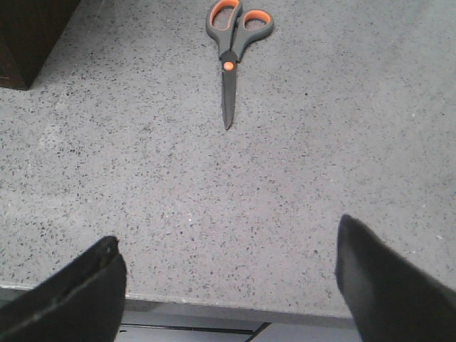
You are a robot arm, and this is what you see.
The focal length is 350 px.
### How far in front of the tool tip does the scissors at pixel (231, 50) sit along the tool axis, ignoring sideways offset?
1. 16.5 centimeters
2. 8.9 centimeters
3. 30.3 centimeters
3

